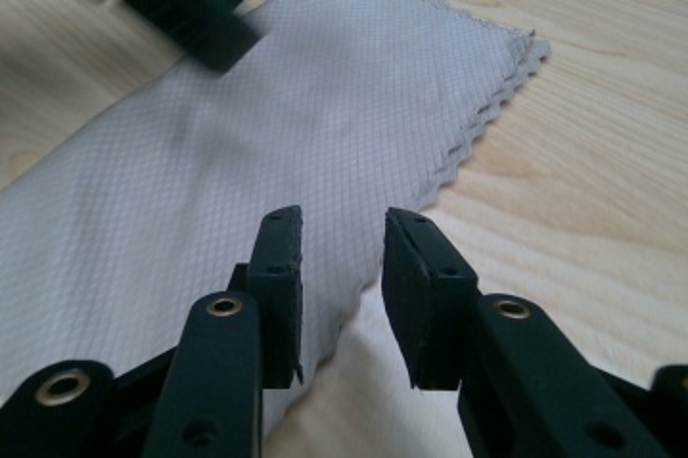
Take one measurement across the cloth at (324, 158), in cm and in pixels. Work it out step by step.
Actual span: about 25.2 cm
Endpoints: (4, 394), (501, 29)
Span in the image = sqrt((501 - 4)^2 + (394 - 29)^2) = 617 px
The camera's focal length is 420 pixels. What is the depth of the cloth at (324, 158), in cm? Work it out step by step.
Distance from the camera = focal length * actual span / span in the image = 420 * 25.2 / 617 = 17.2 cm
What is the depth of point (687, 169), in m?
0.162
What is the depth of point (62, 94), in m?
0.180
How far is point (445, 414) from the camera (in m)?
0.114
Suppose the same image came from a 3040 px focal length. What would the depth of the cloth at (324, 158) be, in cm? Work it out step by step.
Distance from the camera = focal length * actual span / span in the image = 3040 * 25.2 / 617 = 124.2 cm
